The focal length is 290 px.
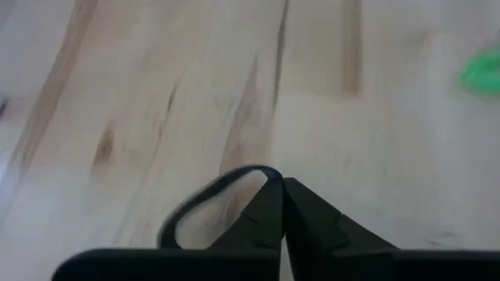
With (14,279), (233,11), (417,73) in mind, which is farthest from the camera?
(233,11)

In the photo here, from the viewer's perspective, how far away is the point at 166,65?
0.162 m

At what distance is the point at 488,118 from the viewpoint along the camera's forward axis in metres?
0.138

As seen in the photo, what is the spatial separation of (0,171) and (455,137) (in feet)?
0.740

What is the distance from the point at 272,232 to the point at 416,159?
10.1cm

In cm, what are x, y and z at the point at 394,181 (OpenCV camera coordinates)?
(6.6, 1.9, 13.0)

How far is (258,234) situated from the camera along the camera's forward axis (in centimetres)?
6.4

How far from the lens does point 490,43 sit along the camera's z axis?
15.3cm

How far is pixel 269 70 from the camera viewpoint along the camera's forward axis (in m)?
0.156

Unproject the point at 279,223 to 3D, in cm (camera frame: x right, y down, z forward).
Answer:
(0.7, 2.0, 7.1)

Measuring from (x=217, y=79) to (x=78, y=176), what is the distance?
0.278ft

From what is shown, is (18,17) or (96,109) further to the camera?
(18,17)

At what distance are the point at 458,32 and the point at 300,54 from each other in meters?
0.091

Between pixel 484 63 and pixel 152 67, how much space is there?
0.579 feet

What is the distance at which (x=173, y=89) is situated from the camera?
0.511ft

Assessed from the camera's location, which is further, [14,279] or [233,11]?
[233,11]

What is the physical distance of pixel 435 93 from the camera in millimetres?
145

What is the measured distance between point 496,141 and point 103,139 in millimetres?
194

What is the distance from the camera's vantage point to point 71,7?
0.183 m

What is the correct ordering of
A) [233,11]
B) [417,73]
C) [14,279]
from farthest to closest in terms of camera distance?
[233,11]
[417,73]
[14,279]

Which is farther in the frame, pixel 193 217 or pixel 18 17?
pixel 18 17

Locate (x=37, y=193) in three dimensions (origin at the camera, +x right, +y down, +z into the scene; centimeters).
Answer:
(-10.3, 2.6, 14.0)

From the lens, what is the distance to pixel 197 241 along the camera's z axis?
12.7 centimetres
